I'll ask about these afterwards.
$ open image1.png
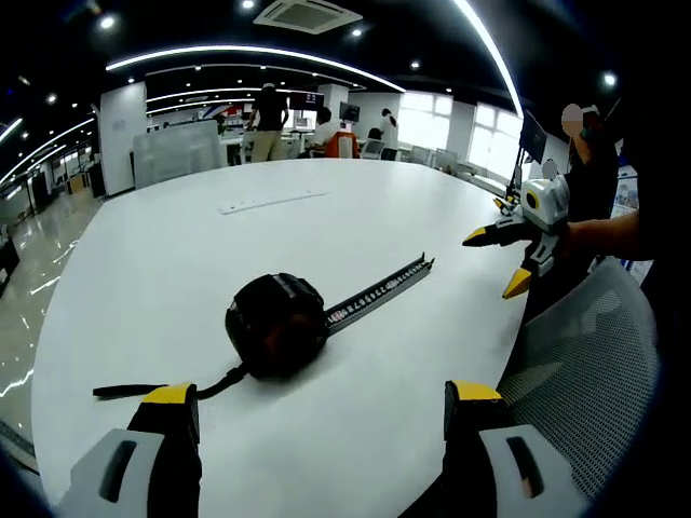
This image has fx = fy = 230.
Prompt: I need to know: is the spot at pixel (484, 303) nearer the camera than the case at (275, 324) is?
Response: no

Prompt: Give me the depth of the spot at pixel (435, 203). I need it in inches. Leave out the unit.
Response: 26.2

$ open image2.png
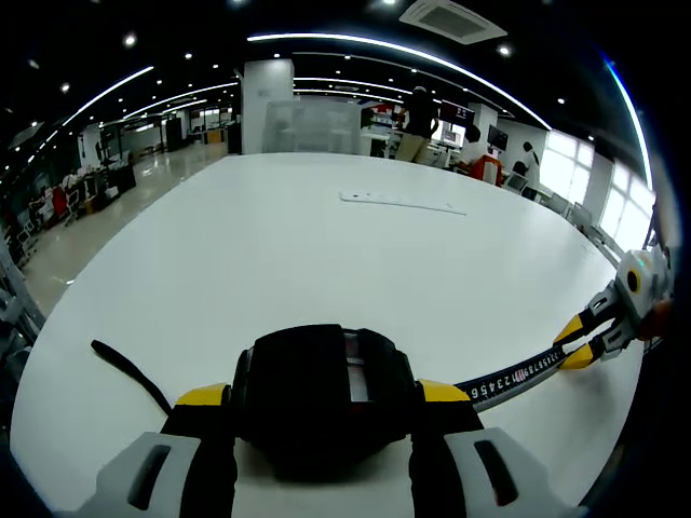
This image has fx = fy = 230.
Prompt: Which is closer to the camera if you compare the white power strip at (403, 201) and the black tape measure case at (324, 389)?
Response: black tape measure case

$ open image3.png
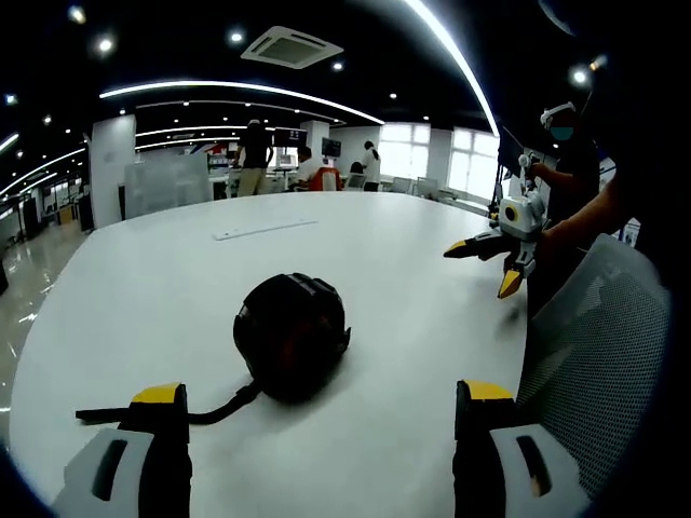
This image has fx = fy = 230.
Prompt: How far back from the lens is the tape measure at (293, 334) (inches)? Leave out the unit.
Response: 5.5

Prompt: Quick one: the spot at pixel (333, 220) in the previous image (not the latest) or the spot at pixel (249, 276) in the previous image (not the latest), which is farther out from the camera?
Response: spot at pixel (333, 220) in the previous image (not the latest)

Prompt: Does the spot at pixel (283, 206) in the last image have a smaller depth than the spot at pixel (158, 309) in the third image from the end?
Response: no

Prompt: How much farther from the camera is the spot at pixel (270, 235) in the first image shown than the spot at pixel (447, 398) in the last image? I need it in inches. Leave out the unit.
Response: 9.4

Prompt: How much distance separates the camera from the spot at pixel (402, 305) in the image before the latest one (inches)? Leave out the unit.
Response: 8.2

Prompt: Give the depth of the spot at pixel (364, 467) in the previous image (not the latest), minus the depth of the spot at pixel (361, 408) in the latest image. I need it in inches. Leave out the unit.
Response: -2.4

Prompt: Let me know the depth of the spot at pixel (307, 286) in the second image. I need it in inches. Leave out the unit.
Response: 8.8

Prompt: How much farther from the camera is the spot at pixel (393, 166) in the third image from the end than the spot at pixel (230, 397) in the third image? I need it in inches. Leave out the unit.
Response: 38.3

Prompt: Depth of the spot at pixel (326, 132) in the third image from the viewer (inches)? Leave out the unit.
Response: 242.1

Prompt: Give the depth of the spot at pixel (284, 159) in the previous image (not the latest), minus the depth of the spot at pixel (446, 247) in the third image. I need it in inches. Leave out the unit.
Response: 6.4

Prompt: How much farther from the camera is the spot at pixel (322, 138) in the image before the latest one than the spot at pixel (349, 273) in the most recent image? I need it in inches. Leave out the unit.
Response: 22.2

